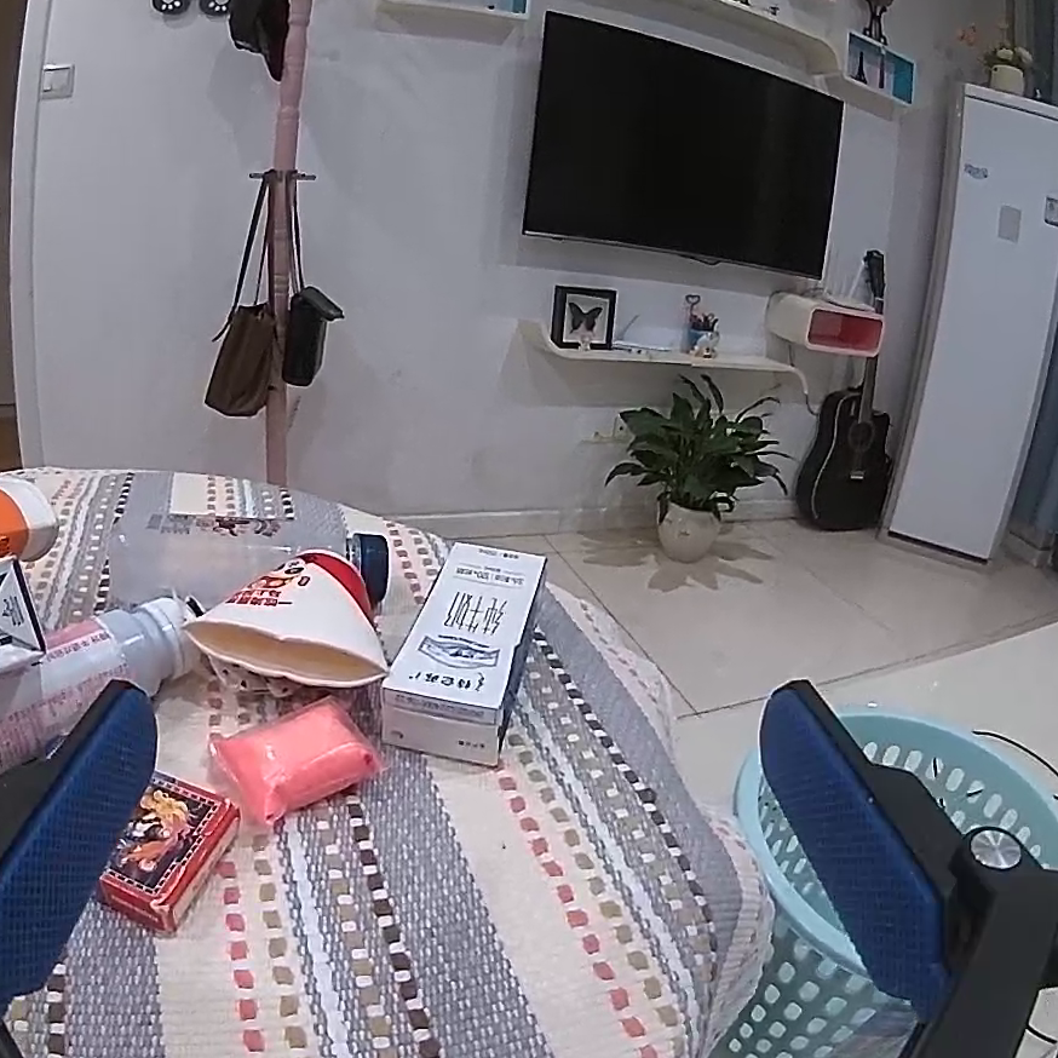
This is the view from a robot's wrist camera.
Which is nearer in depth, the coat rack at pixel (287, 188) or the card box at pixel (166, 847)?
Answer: The closer one is the card box.
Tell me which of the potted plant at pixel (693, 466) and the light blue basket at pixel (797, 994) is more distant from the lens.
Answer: The potted plant is the more distant one.
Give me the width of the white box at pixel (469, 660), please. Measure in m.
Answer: Just about 0.056 meters.
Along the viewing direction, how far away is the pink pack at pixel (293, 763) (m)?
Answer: Looks like 0.280 meters.
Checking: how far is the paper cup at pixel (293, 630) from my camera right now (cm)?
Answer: Depth: 31.6 centimeters.
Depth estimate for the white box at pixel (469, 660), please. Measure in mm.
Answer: Approximately 337 millimeters.
